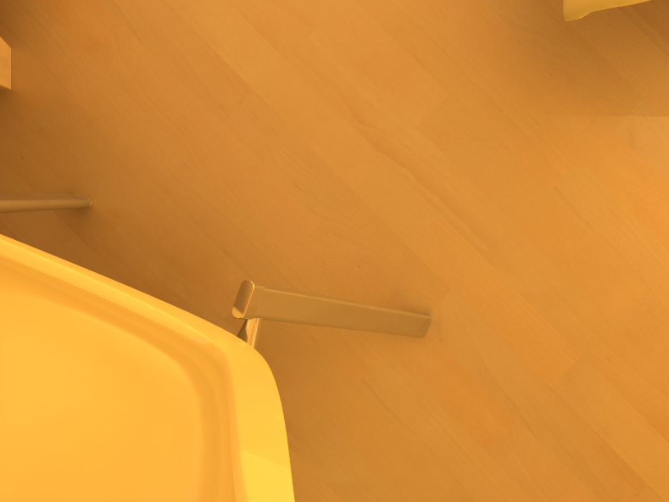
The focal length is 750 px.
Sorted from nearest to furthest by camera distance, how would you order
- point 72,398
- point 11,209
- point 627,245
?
1. point 72,398
2. point 11,209
3. point 627,245

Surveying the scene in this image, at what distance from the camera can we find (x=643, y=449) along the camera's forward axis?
107cm

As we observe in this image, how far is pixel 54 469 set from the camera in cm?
67

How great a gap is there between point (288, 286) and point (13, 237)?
0.40 metres

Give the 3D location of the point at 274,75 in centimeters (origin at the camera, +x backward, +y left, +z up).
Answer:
(-108, 9, 25)

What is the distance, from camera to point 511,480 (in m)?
1.08

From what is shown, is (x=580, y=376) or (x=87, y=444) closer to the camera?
(x=87, y=444)

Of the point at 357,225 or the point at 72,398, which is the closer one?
the point at 72,398

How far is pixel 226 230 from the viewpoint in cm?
108

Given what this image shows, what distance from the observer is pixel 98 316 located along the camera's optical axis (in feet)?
2.16

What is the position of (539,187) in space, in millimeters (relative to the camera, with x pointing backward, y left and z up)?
(-1069, -294, 91)

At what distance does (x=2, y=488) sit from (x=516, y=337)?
27.1 inches

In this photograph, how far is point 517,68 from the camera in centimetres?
107

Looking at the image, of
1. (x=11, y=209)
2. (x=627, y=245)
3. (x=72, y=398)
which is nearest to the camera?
(x=72, y=398)

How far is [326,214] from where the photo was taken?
3.54ft

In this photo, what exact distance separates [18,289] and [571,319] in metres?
0.74

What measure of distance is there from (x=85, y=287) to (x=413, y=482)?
2.06 feet

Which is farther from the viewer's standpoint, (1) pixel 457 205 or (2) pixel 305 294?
(1) pixel 457 205

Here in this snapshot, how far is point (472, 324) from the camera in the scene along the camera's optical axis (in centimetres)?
108

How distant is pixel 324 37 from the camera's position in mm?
1072

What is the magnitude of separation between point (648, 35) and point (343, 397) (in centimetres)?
68

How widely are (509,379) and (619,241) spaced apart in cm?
25

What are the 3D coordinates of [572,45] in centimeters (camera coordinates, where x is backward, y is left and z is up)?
(-106, -34, 29)
